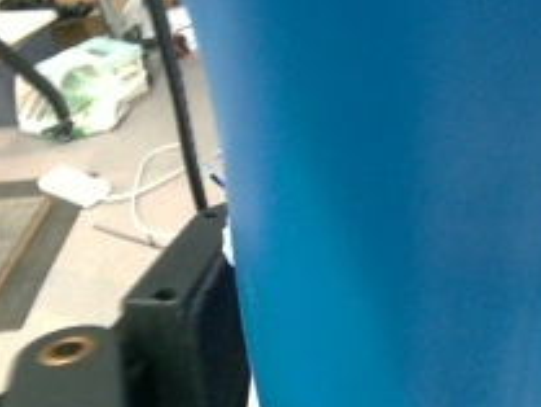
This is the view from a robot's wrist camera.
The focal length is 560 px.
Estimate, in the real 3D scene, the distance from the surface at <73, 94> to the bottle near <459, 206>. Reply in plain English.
Approximately 2.20 m.
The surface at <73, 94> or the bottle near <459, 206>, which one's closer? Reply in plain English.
The bottle near <459, 206> is nearer.
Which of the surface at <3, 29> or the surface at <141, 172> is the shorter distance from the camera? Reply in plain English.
The surface at <141, 172> is closest.
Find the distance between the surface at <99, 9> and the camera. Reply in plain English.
Somewhere near 2.52 m.
